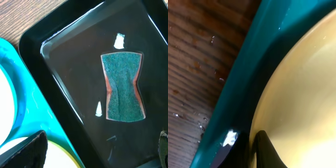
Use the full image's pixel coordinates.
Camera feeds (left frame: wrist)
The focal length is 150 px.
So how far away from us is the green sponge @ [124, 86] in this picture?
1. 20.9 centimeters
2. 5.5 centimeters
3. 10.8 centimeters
1.
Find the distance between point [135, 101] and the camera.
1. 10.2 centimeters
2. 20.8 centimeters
2.
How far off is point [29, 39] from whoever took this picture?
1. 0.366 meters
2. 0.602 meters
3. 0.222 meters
3.
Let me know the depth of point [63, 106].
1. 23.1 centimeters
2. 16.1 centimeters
1.
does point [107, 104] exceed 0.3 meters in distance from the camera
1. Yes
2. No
2.
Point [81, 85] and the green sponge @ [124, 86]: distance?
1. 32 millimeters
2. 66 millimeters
2.
